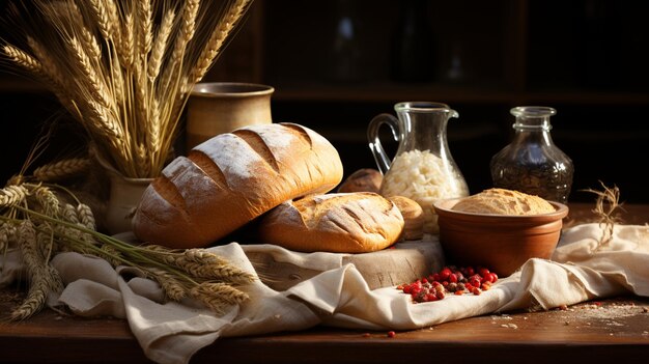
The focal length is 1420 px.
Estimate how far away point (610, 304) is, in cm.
174.7
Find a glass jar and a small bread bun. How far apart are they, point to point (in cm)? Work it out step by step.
Glass jar: pixel (533, 158), depth ≈ 195.5 cm
Small bread bun: pixel (334, 223), depth ≈ 173.9 cm
Difference across the image ≈ 28.8 cm
Depth difference = 195.5 − 173.9 = 21.6 cm
Total distance = √(difference across the image² + depth difference²) = √(28.8² + 21.6²) = 36.0 cm
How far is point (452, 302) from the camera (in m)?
1.658
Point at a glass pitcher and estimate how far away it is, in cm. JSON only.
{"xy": [418, 157], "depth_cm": 195.4}
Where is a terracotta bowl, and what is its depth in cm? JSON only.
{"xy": [498, 236], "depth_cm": 177.5}
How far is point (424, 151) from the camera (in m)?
1.966
